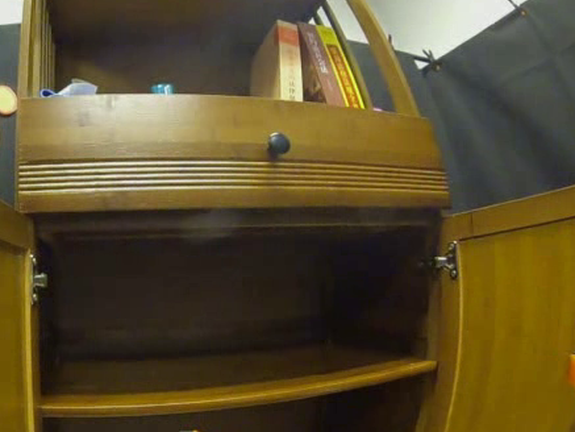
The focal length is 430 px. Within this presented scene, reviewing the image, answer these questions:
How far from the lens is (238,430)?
0.766m

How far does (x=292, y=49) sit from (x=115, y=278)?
1.913 ft

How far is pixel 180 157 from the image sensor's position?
0.438m

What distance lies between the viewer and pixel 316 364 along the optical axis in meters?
0.616

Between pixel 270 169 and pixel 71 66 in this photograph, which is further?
pixel 71 66

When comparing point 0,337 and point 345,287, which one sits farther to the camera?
point 345,287

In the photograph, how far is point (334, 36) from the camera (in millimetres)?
801

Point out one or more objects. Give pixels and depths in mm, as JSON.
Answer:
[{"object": "shoe cabinet", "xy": [219, 298], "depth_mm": 761}]

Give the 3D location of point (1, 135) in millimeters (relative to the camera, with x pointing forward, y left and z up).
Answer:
(799, 640, 236)

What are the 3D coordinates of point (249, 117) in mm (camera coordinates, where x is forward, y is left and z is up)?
(490, 38, 129)

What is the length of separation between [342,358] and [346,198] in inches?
11.89

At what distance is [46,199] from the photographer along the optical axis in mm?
365

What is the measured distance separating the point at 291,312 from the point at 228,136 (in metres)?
0.488

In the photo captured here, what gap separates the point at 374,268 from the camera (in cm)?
76.9

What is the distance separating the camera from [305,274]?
865 mm

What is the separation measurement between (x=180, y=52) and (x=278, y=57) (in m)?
0.285

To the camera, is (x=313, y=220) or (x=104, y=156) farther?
(x=313, y=220)

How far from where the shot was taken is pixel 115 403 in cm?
36.9
